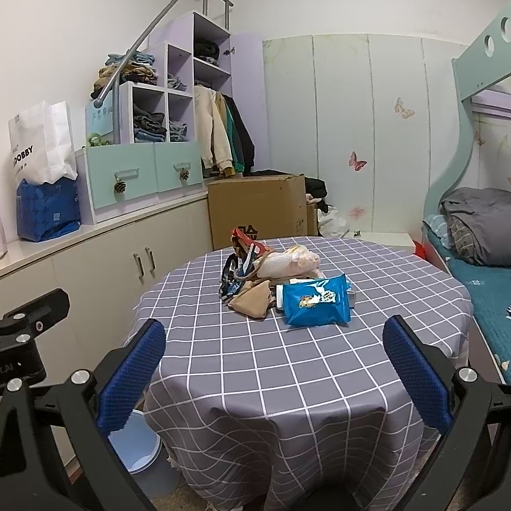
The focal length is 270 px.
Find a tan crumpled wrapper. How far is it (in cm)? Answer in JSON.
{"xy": [253, 299], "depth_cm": 38.3}
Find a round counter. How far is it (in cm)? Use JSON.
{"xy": [273, 367], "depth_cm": 27.9}
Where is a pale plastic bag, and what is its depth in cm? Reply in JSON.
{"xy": [288, 260], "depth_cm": 42.7}
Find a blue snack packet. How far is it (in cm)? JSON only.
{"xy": [316, 301], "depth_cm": 35.8}
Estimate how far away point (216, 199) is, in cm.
135.9
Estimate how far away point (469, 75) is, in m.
1.071
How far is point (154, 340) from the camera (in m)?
0.097
